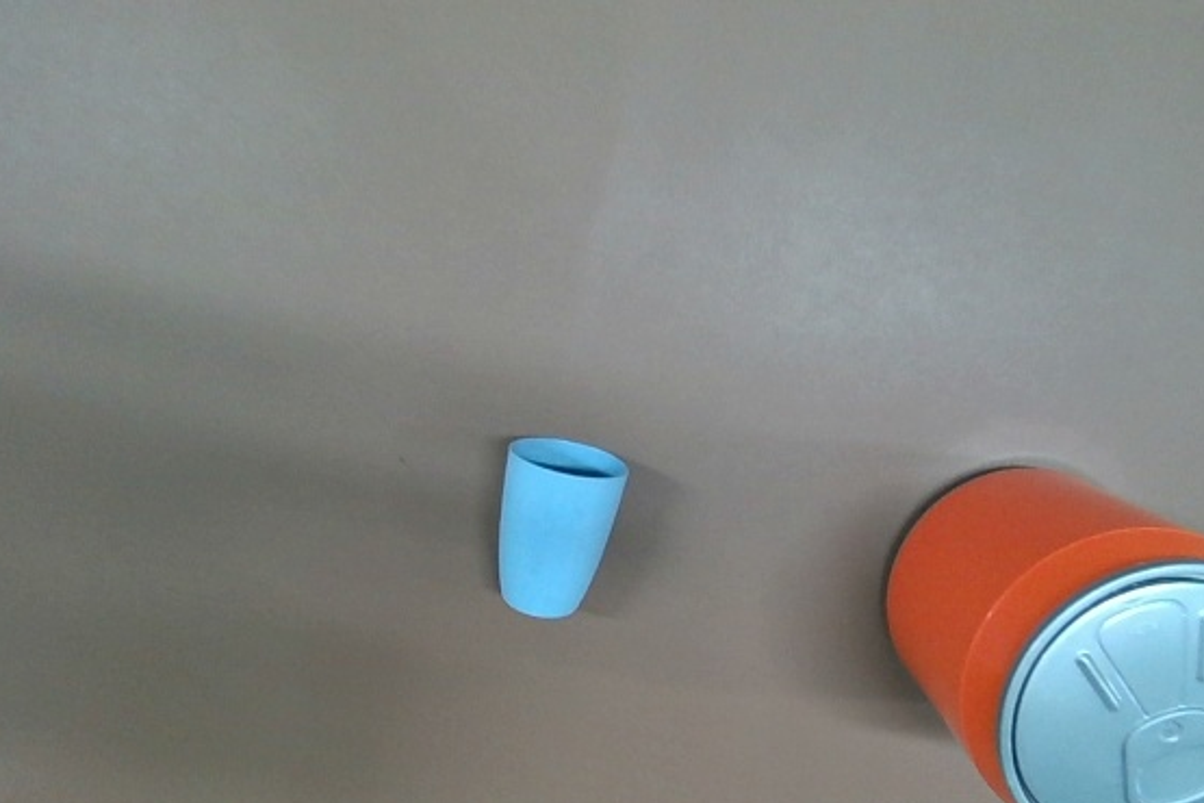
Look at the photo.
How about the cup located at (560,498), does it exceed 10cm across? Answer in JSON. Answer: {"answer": false}
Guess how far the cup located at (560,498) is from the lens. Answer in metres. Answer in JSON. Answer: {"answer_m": 0.52}
